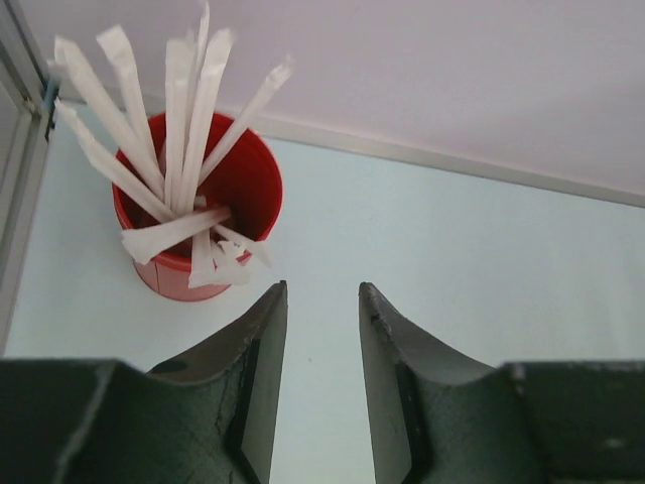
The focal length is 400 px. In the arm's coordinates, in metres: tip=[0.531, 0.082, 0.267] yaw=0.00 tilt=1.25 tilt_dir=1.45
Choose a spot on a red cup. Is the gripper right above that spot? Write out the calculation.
Red cup: pixel (245, 182)
Spot straight below the gripper: (238, 348)
Gap right in the image ≈ -0.014 m
Gap up in the image ≈ 0.124 m
Image right, in the arm's axes = (cos(yaw), sin(yaw)) = (cos(0.00), sin(0.00)) = (1.000, 0.000)
Image up, in the arm's axes = (-sin(yaw), cos(yaw)) = (0.000, 1.000)
Move = gap right · image right + gap up · image up = -0.014 · (1.000, 0.000) + 0.124 · (0.000, 1.000) = (-0.014, 0.124) m
Target = tip + move = (0.531, 0.082) + (-0.014, 0.124) = (0.517, 0.206) m
Distance to move = √((-0.014)² + 0.124²) = 0.125 m
Lined up (within 0.02 m)? 0.125 ≥ 0.02, so no
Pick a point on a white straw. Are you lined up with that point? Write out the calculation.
White straw: pixel (278, 76)
Spot straight below the gripper: (238, 348)
Gap right in the image ≈ -0.011 m (as if seen from straight overhead; perspective puts the point's pixel right of the landing spot)
Gap up in the image ≈ 0.141 m
Image right, in the arm's axes = (cos(yaw), sin(yaw)) = (cos(0.00), sin(0.00)) = (1.000, 0.000)
Image up, in the arm's axes = (-sin(yaw), cos(yaw)) = (0.000, 1.000)
Move = gap right · image right + gap up · image up = -0.011 · (1.000, 0.000) + 0.141 · (0.000, 1.000) = (-0.011, 0.141) m
Target = tip + move = (0.531, 0.082) + (-0.011, 0.141) = (0.520, 0.223) m
Distance to move = √((-0.011)² + 0.141²) = 0.141 m
Lined up (within 0.02 m)? 0.141 ≥ 0.02, so no
